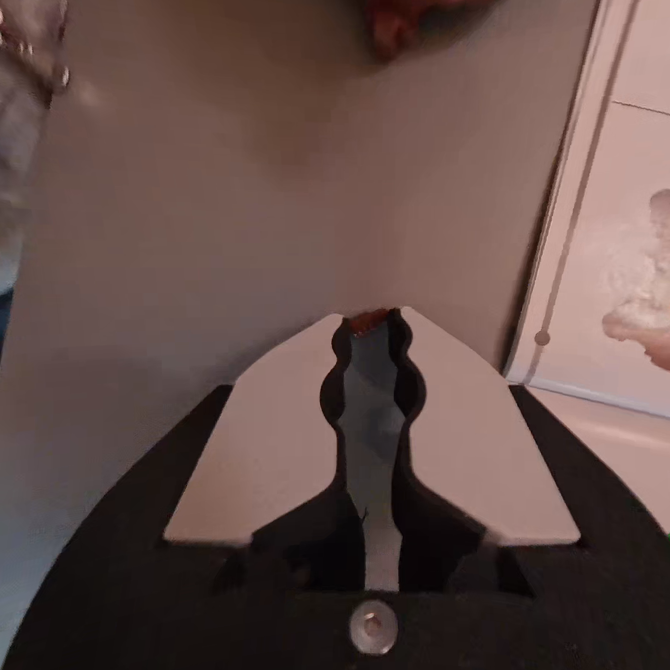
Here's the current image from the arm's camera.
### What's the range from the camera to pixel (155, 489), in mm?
73 millimeters.

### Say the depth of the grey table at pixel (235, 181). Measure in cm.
14.8 centimeters.

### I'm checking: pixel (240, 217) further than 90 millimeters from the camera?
Yes.

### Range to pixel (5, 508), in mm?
177 millimeters.

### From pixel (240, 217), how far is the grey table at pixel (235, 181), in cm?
1.2 centimeters.

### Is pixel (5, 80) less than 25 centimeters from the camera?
Yes.

